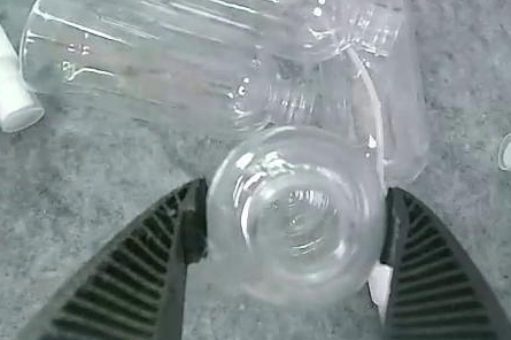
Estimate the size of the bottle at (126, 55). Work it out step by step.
Actual size: about 13.0 cm
Endpoints: (24, 30), (313, 103)
Apparent size = sqrt((313 - 24)^2 + (103 - 30)^2) = 298 px
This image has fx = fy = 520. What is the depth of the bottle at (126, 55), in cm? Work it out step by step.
Depth = focal length * actual size / apparent size = 520 * 13.0 / 298 = 22.7 cm
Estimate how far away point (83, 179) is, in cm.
21.6
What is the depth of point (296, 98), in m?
0.235
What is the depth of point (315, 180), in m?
0.131
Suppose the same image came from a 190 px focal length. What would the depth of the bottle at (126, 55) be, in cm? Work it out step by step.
Depth = focal length * actual size / apparent size = 190 * 13.0 / 298 = 8.3 cm
